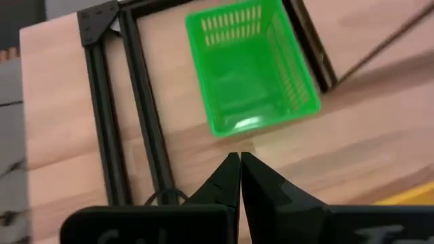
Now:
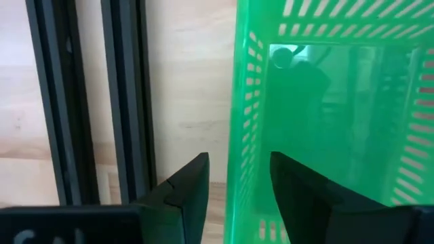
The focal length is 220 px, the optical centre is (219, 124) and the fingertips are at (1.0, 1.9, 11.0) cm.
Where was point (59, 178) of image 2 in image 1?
[104, 158]
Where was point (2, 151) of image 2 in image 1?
[53, 159]
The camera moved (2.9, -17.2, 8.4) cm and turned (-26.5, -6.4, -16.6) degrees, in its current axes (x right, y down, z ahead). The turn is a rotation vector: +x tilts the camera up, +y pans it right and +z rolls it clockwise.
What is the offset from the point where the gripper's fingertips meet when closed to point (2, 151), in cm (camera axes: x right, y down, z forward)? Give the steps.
Match in image 1: (53, 159)
Lens distortion: small
With the camera's turn undone = (53, 159) rotated by (26.5, 6.4, 16.6) degrees = (89, 10)
Disparity in y = 10 - 151 = -141 px
Pixels from centre = 10 - 124 = -114 px
Depth = (focal length × move down - pixels from centre × move ahead) / disparity = (220 × (-17.2) - (-114) × 8.4) / (-141) = (-3784 - (-957.6)) / (-141) = -2826.4 / (-141) = 20.0 cm
Right of the camera ≈ -19.9 cm
Down from the camera ≈ 2.5 cm
Offset = (right, down, depth) - fingertips = (-19.9, 2.5, 20.0) - (1.0, 1.9, 11.0) = (-20.9, 0.6, 9.0) cm
Between the fingers? no
